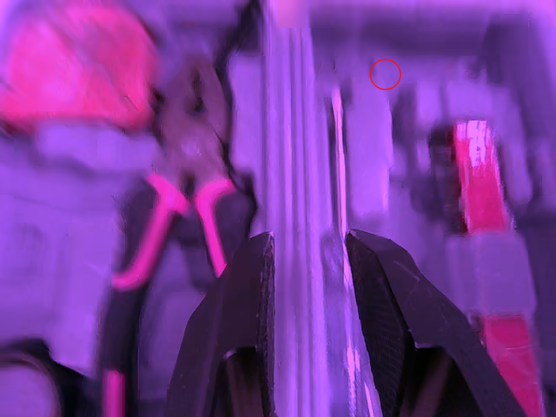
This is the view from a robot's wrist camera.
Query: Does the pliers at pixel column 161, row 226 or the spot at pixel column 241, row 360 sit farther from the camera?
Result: The pliers at pixel column 161, row 226, by depth.
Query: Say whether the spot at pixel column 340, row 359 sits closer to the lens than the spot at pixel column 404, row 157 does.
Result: Yes
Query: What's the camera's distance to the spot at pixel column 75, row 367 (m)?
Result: The depth is 0.12 m.
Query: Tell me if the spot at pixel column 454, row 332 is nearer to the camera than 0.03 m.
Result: No
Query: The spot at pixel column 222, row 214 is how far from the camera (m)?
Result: Its depth is about 0.13 m.
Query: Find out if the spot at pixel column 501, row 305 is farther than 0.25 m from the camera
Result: No
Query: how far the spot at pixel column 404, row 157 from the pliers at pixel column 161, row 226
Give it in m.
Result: It comes to 0.10 m.
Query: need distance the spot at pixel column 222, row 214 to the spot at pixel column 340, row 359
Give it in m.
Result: Close to 0.07 m.
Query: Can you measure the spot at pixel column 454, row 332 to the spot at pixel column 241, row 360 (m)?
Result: It's about 0.04 m.
